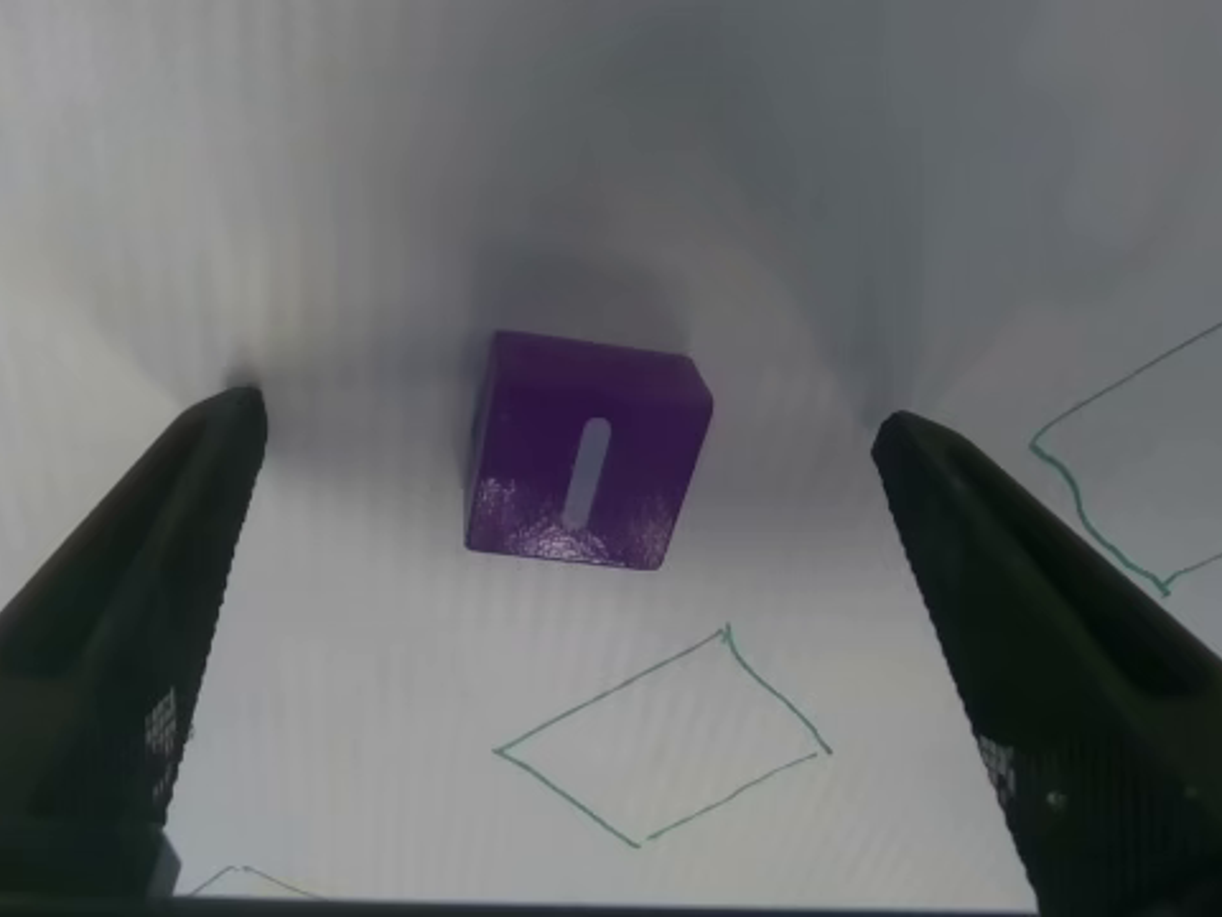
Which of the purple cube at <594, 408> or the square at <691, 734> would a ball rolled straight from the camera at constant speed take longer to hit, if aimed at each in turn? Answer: The square
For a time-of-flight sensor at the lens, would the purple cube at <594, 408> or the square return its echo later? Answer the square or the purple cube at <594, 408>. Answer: The square
